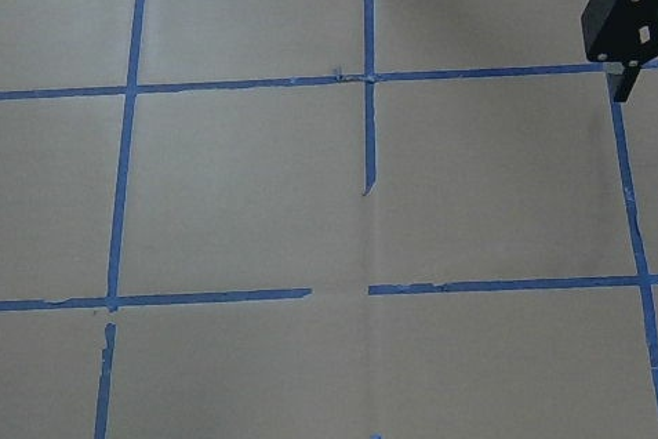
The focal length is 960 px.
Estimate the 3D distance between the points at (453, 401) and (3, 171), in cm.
50.1
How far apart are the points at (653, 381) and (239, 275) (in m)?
0.383
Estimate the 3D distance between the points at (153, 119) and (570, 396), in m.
0.496
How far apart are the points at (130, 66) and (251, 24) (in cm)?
13.6
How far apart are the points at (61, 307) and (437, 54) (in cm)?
45.1
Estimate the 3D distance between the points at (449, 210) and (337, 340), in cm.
16.7
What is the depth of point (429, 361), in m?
0.854
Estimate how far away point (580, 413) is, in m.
0.828
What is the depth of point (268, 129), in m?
0.962
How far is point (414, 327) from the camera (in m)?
0.866
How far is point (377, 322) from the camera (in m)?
0.869
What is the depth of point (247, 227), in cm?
91.6
